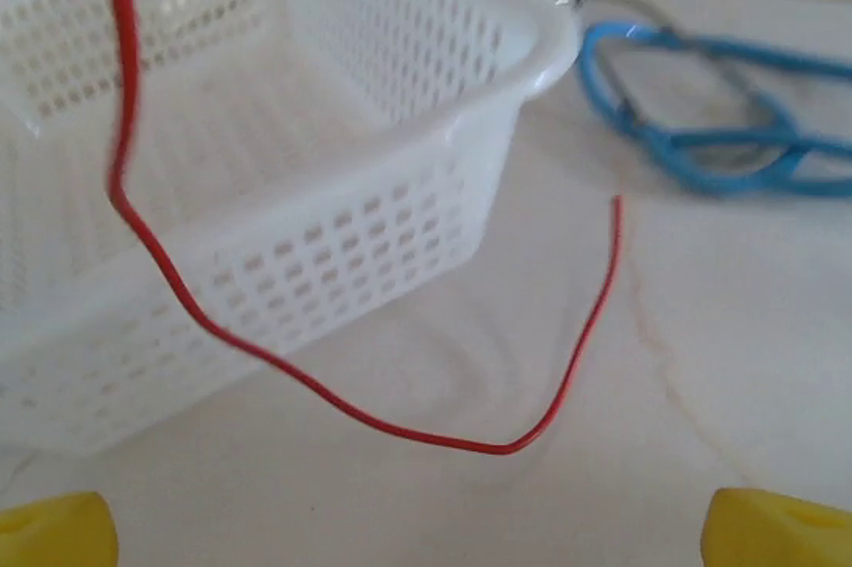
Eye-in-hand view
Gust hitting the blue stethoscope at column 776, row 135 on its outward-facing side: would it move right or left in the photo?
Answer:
left
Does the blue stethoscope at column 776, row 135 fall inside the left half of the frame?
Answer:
no
